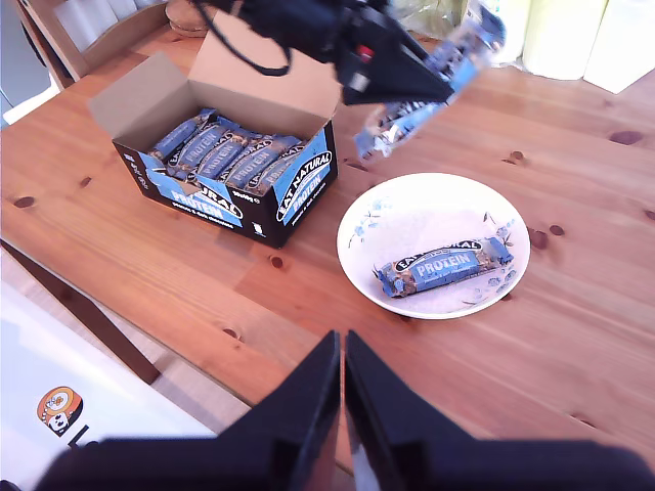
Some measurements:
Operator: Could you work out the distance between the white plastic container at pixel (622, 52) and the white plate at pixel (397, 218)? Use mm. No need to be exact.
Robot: About 394 millimetres apart.
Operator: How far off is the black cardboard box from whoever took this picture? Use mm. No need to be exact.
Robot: Depth: 598 millimetres.
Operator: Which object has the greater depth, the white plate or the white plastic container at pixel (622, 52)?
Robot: The farther one is the white plastic container.
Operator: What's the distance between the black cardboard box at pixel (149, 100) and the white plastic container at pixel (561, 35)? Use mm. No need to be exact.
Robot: Around 564 millimetres, point to point.
